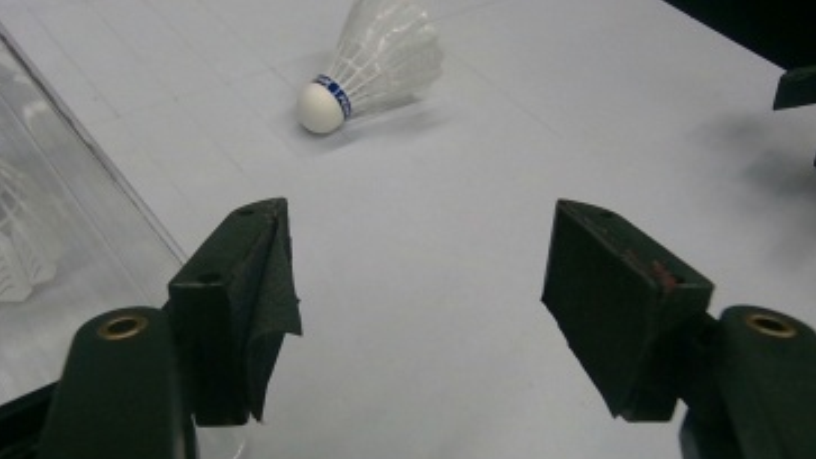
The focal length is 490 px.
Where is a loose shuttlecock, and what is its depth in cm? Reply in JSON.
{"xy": [376, 61], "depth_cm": 24.9}
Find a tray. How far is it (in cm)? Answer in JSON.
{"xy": [88, 201], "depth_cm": 20.7}
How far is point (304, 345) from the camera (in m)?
0.189
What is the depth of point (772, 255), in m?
0.280
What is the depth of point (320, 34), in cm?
31.7
